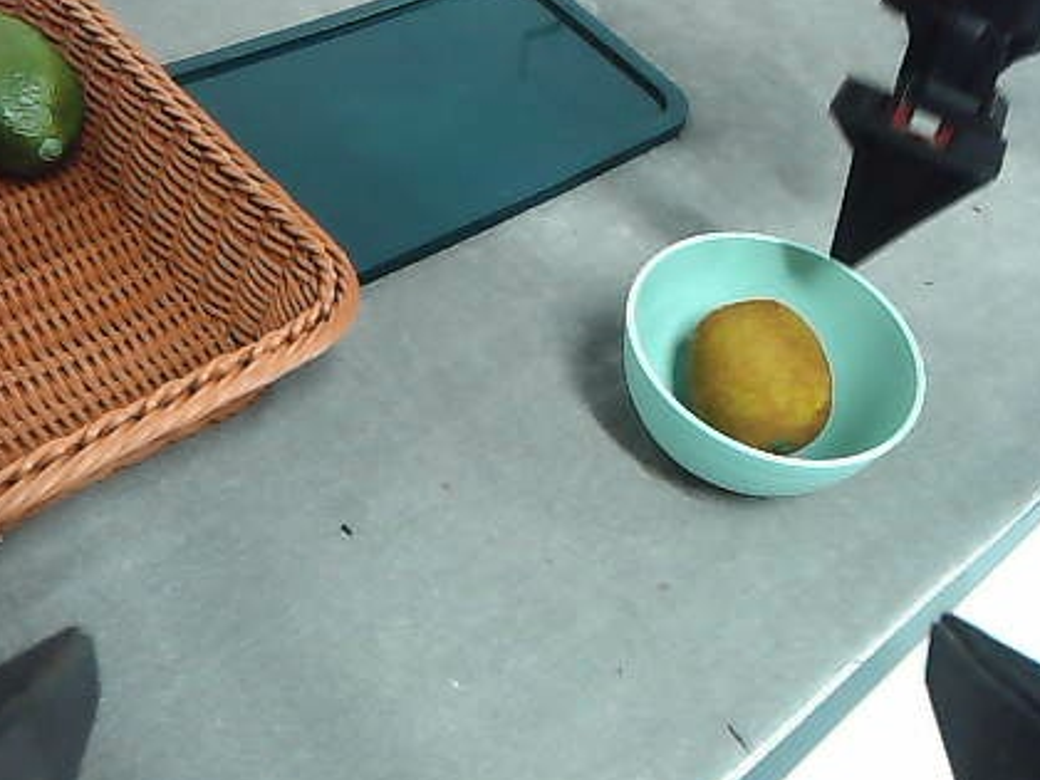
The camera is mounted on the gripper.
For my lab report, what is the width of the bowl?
4.8 inches
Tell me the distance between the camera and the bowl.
16.5 inches
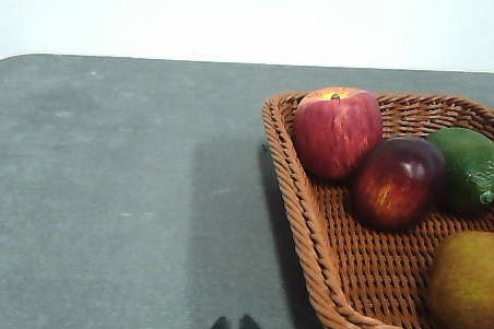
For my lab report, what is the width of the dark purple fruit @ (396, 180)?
2.3 inches
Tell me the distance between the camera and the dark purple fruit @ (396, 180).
12.6 inches
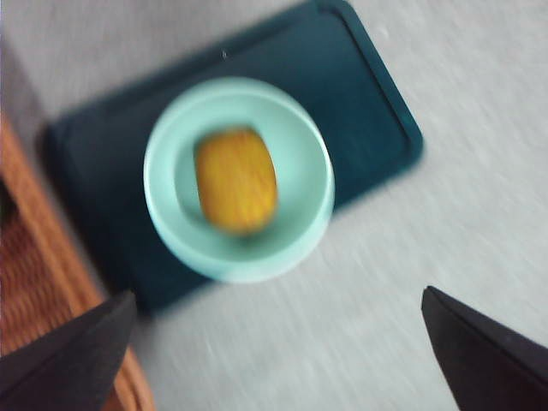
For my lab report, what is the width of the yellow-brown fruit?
2.2 inches
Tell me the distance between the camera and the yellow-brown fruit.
10.4 inches
